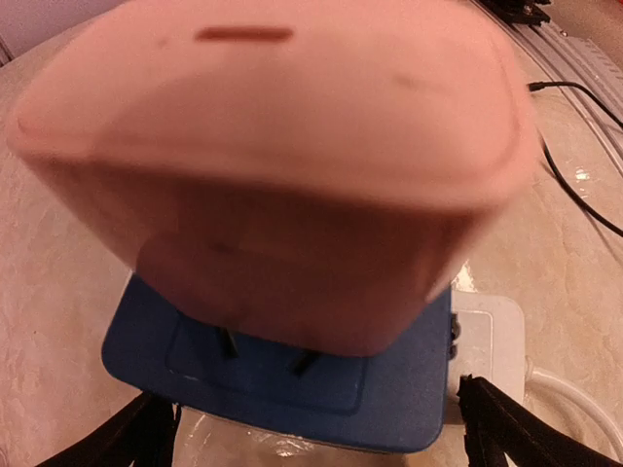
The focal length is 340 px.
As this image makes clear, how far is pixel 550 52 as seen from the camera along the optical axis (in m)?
0.241

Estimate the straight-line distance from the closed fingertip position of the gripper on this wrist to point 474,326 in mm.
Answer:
61

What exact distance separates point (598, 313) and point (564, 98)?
176mm

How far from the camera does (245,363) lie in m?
0.067

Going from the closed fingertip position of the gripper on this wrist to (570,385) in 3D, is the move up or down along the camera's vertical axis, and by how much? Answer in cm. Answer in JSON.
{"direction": "down", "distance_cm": 2.1}

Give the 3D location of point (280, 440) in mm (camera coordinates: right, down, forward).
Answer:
(-13, 84, 123)

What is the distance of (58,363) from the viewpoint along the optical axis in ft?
0.463

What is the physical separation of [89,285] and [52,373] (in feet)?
0.181

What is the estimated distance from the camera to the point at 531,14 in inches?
10.23

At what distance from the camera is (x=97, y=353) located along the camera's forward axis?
0.471ft

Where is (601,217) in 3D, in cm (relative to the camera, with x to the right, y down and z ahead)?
(17.5, -1.0, 15.7)

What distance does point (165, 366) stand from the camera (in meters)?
0.067

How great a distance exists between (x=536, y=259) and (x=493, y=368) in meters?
0.079

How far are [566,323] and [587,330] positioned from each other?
1.5 cm

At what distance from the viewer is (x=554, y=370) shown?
0.406 feet

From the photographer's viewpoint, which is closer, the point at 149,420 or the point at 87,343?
the point at 149,420

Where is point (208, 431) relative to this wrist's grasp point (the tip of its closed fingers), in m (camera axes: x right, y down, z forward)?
(-0.045, 0.033, 0.031)

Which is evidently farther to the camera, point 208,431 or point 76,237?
point 76,237

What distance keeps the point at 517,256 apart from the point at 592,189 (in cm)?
8.7

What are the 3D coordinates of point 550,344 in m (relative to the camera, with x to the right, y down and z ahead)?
(0.112, 0.052, 0.130)

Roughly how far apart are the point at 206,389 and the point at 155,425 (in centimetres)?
3.6

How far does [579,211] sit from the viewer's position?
0.529 feet

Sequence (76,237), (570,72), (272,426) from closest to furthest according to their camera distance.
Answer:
(272,426) < (76,237) < (570,72)

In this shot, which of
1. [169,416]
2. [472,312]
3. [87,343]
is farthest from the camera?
[87,343]

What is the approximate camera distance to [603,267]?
0.472 feet

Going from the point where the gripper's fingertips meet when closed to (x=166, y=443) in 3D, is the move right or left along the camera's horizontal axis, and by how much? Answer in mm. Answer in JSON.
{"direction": "left", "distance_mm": 46}

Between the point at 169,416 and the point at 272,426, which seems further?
the point at 169,416
